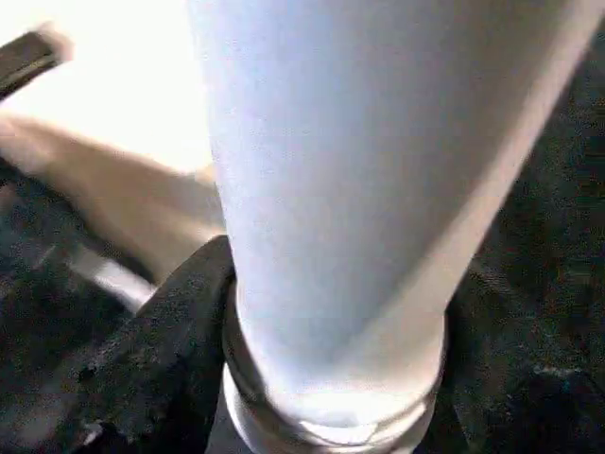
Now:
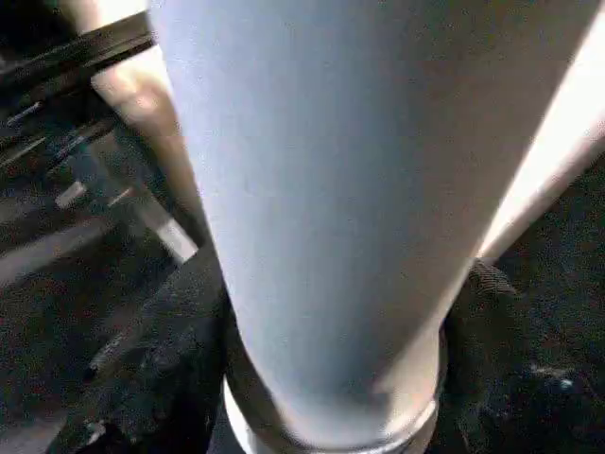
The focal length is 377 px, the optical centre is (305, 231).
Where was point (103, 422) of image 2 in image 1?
on the gripper
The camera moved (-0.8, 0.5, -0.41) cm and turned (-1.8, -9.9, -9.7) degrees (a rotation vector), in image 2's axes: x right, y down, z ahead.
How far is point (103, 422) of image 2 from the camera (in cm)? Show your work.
In image 1: it moves with the camera, so can't triangulate
Depth by eye ~ 5.6 cm
